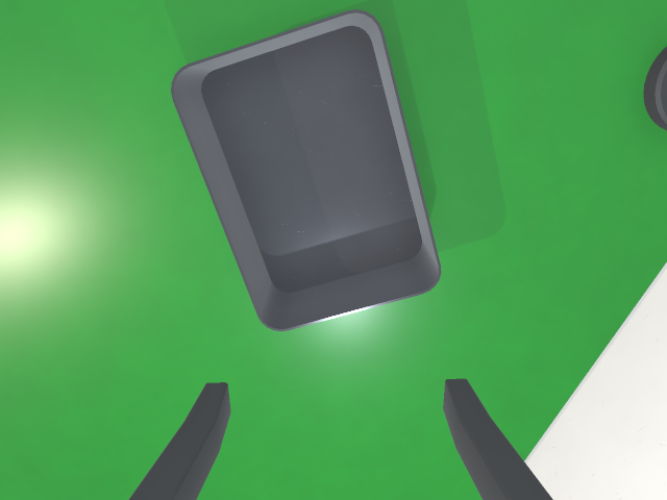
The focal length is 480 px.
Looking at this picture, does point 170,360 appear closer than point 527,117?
No

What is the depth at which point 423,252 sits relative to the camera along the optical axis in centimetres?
47.7

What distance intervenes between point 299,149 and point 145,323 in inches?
10.04

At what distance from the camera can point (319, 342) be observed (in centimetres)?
53.0

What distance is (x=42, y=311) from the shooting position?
517 mm

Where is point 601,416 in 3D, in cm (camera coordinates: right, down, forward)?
(38.1, 23.6, 67.9)

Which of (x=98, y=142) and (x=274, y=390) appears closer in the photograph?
(x=98, y=142)

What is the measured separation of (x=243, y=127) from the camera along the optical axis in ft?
1.481

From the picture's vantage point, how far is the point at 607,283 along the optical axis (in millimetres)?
508

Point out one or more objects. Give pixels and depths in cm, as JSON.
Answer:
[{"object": "bin", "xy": [312, 170], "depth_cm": 46.5}]

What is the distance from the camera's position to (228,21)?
1.392 ft

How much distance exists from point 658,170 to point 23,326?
67.8 cm

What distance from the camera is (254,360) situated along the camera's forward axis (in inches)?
21.17

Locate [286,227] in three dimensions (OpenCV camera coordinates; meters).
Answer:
(-0.048, -0.023, 0.484)

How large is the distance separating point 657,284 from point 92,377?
751 mm

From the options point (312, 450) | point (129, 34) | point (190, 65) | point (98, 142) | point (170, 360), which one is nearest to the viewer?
point (190, 65)

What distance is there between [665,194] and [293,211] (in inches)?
14.60

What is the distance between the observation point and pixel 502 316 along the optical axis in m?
0.520
